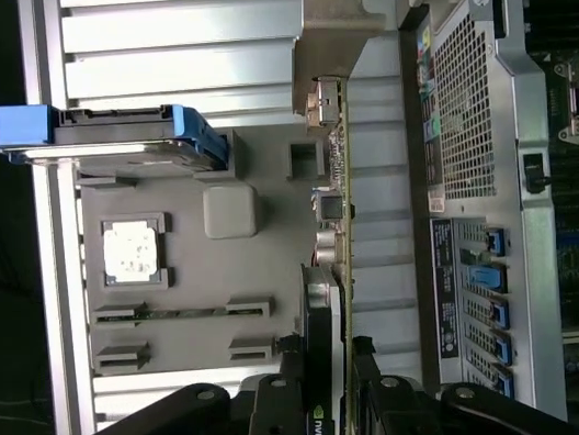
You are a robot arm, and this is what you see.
closer to camera (point (154, 397) vs the upright gpu at (324, 291))	the upright gpu at (324, 291)
point (63, 238) observed depth	39cm
front-most of point (194, 152), point (446, 204)	point (194, 152)
point (202, 100) z-depth	39cm
nearer to lens (point (194, 137) / point (359, 178))	point (194, 137)
point (359, 178) distance from the upright gpu at (324, 291)	25cm
